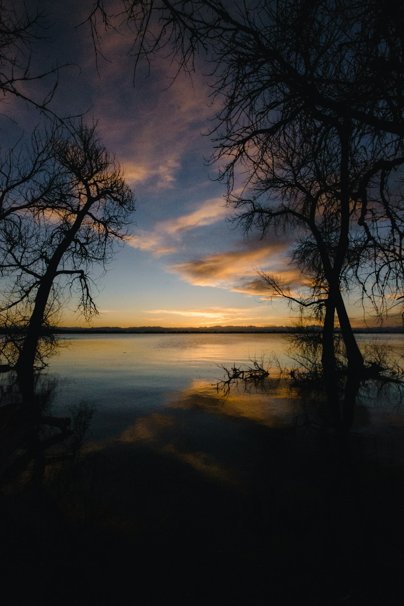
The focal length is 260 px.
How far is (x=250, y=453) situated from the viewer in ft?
13.3

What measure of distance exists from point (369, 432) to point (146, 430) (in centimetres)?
416

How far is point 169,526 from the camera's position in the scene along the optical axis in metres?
2.48

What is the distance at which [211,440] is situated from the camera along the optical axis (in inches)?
180

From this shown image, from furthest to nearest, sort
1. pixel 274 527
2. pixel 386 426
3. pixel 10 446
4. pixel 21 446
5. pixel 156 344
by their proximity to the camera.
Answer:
pixel 156 344
pixel 386 426
pixel 21 446
pixel 10 446
pixel 274 527

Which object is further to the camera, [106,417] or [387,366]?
[387,366]

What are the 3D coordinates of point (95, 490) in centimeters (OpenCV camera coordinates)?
(-122, 216, 304)

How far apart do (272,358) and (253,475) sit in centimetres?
1533

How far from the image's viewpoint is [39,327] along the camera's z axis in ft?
28.9

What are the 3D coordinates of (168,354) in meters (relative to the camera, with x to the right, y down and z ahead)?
(-2.89, 4.47, 22.88)

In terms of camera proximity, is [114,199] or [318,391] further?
[114,199]

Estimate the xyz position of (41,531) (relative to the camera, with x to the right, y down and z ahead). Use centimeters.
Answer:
(-146, 208, 240)

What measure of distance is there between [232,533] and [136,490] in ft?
4.12

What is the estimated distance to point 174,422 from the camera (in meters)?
5.48

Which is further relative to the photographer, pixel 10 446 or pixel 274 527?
pixel 10 446

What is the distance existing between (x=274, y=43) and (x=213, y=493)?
4.53 m

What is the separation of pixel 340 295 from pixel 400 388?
3.79m

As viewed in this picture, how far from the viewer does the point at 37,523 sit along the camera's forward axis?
8.21 feet

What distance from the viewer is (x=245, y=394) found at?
8.05 meters

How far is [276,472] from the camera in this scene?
3.47 m

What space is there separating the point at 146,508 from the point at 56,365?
47.4 feet

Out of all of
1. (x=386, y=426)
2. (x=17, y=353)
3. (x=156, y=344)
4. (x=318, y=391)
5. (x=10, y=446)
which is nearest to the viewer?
(x=10, y=446)

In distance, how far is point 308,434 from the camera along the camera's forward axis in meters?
4.75
